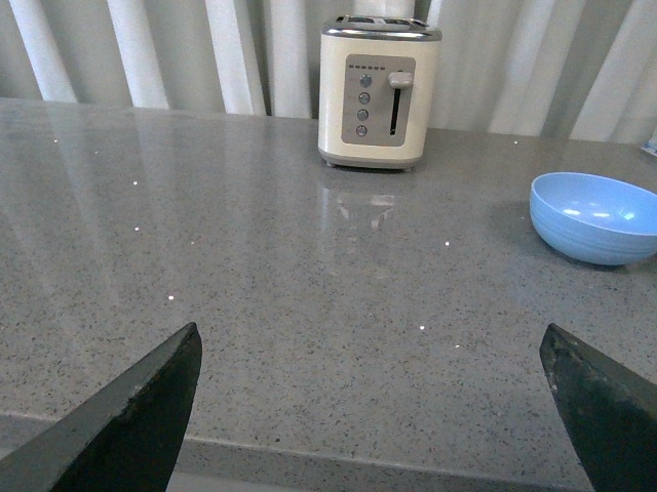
Question: Looking at this photo, what's the depth of the surface at x=467, y=448 (mm)? Return JSON.
Answer: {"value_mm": 232}

Question: is the surface at x=565, y=135 more distant from the lens than the surface at x=260, y=250
Return JSON.
Answer: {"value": true}

Question: Which is nearest the camera out of the surface at x=591, y=449 and the surface at x=508, y=275? Return JSON.
Answer: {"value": "surface at x=591, y=449"}

Question: please estimate depth for the surface at x=570, y=399
Answer in mm. Return JSON.
Answer: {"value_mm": 89}

